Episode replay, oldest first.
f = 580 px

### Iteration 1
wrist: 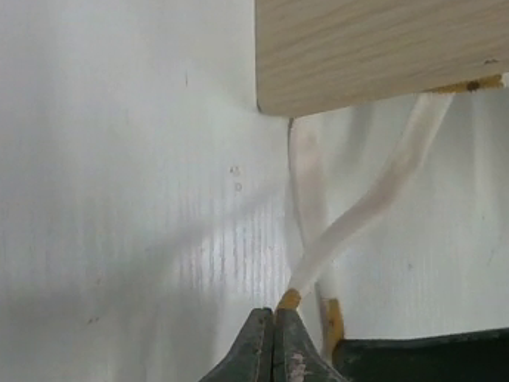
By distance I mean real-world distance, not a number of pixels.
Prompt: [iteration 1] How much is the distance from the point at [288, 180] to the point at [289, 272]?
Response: My estimate is 0.033 m.

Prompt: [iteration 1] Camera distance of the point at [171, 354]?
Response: 0.175 m or so.


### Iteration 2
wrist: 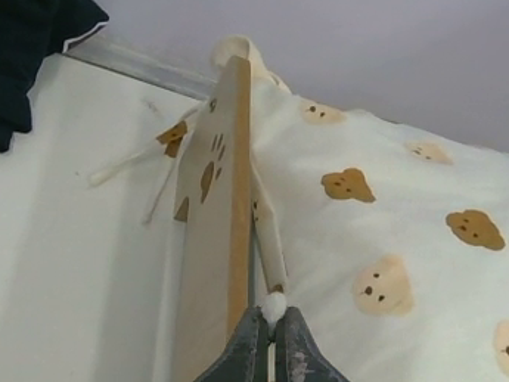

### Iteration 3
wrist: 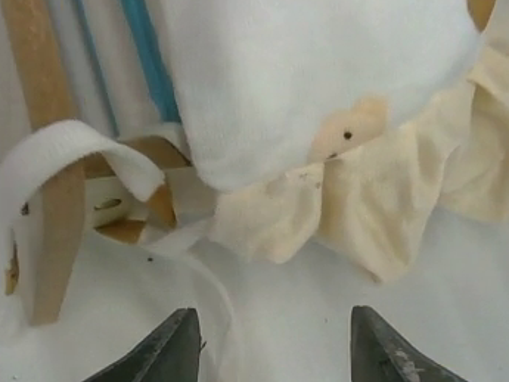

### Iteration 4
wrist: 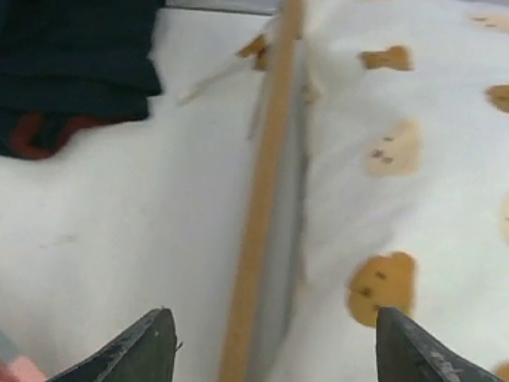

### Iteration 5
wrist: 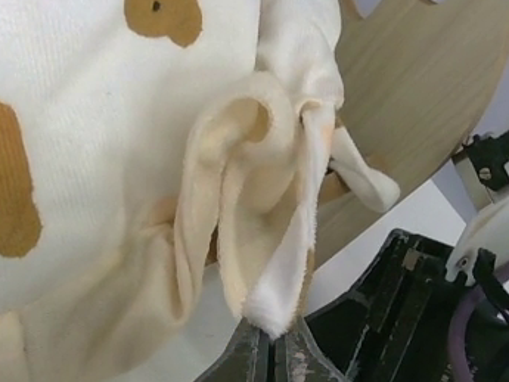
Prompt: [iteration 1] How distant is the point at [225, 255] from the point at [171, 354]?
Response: Best guess: 0.036 m.

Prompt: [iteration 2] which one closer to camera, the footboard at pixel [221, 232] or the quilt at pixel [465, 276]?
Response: That would be the quilt.

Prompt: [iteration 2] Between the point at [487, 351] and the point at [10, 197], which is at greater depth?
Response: I'd go with the point at [10, 197].

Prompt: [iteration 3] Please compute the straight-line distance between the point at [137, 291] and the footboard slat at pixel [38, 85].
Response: Roughly 0.158 m in a straight line.

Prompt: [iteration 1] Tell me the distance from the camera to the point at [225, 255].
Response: Roughly 0.190 m.

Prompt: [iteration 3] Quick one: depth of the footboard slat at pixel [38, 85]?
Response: The depth is 0.159 m.

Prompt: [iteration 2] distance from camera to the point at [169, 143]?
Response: The depth is 0.558 m.

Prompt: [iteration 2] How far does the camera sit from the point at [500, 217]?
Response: Around 0.353 m.

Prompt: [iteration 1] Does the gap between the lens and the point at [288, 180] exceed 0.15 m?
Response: Yes

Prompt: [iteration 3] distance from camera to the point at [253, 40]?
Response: Close to 0.171 m.

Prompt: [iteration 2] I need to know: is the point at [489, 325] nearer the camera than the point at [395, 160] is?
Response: Yes

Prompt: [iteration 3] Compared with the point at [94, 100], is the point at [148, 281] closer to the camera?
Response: No

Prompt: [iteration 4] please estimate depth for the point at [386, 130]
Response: Estimated at 0.318 m.

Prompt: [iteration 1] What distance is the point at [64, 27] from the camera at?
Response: About 0.161 m.

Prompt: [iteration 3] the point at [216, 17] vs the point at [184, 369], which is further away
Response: The point at [216, 17].

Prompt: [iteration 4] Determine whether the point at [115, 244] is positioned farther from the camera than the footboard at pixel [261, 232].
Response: Yes

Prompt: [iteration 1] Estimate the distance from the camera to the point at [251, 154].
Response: Roughly 0.200 m.

